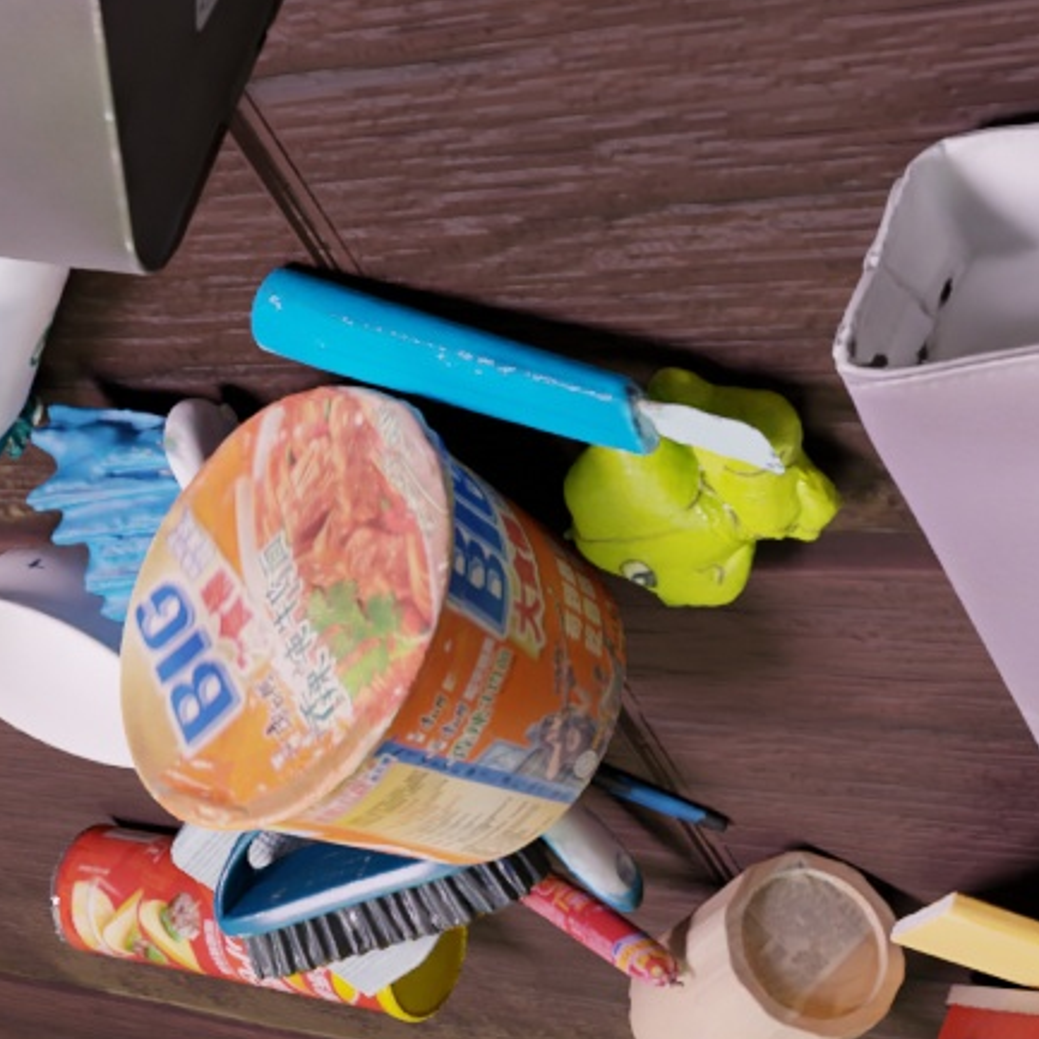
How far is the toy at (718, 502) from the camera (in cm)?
69.4
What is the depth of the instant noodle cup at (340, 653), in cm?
73.6
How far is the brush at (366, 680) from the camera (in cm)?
85.9
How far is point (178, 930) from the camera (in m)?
1.07
